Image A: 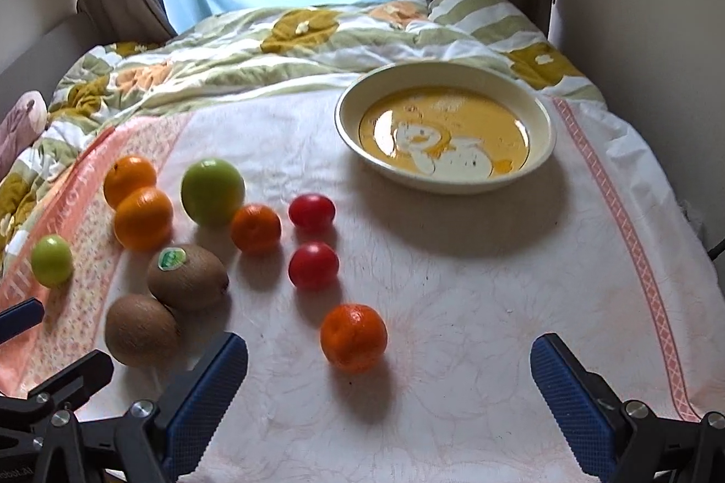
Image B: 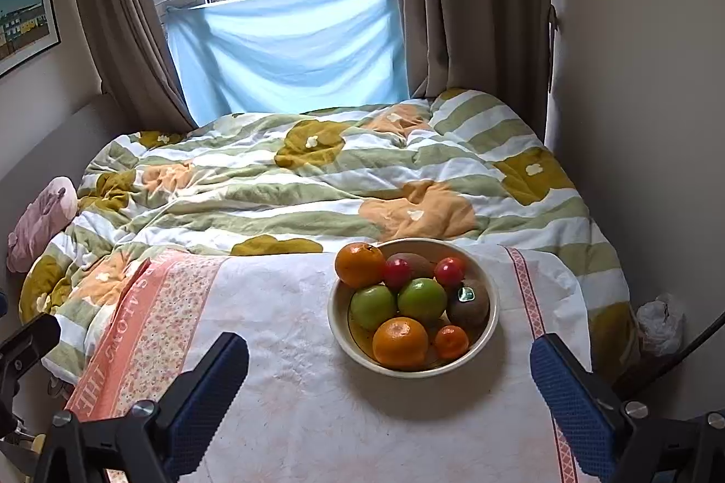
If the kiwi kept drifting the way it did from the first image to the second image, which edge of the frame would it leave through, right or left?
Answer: Right.
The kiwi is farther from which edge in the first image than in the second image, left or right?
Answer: Right.
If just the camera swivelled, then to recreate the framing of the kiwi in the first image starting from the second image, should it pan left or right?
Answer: Right.
